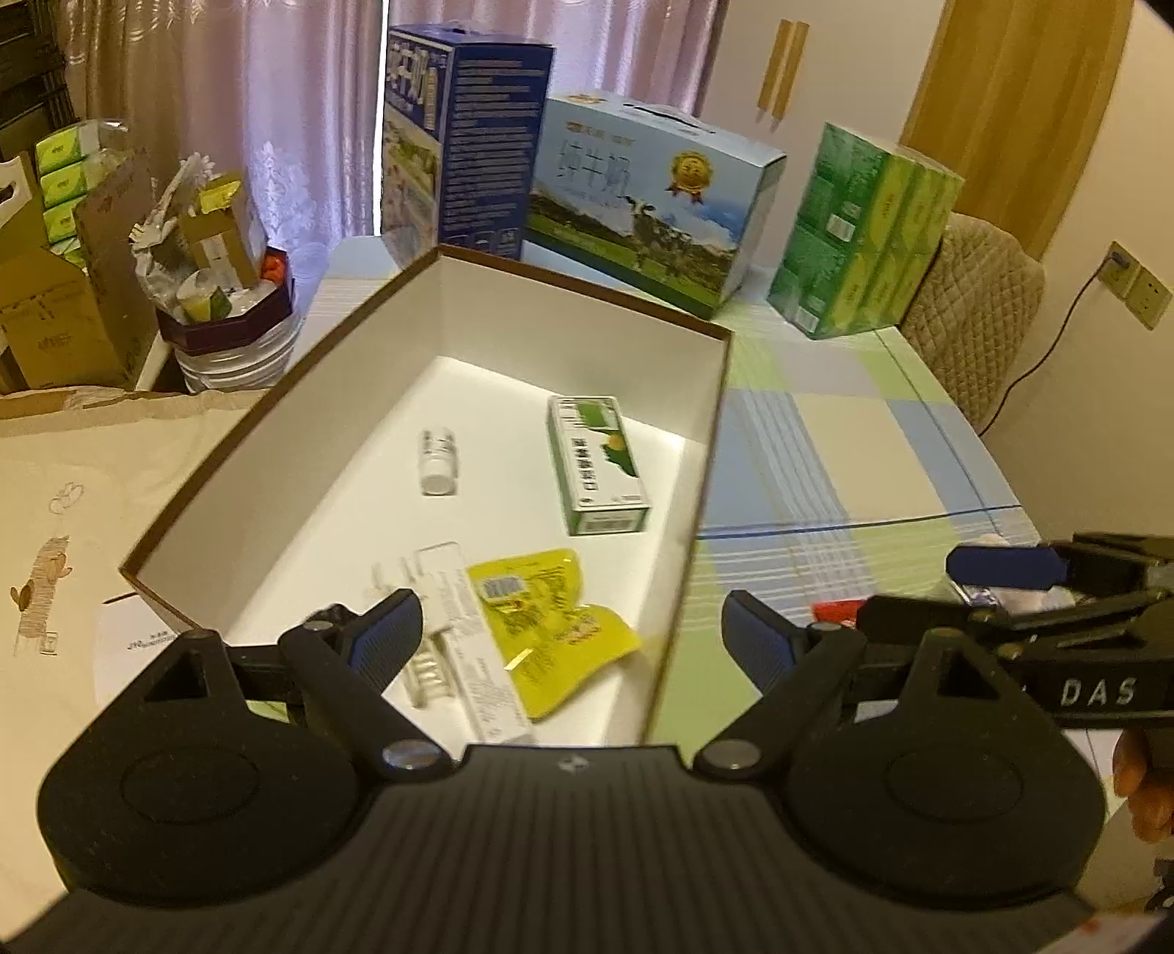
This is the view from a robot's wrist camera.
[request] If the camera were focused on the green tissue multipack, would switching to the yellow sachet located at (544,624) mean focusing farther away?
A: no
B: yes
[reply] A: no
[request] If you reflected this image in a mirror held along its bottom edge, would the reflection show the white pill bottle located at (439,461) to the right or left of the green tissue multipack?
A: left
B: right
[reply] A: left
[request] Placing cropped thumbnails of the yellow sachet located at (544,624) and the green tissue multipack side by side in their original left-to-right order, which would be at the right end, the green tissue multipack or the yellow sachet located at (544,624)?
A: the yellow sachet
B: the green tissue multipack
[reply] B: the green tissue multipack
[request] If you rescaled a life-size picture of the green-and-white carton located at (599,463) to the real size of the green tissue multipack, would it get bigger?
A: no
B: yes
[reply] B: yes
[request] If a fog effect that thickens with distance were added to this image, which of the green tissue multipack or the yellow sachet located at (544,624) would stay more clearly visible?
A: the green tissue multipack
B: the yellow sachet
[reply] B: the yellow sachet
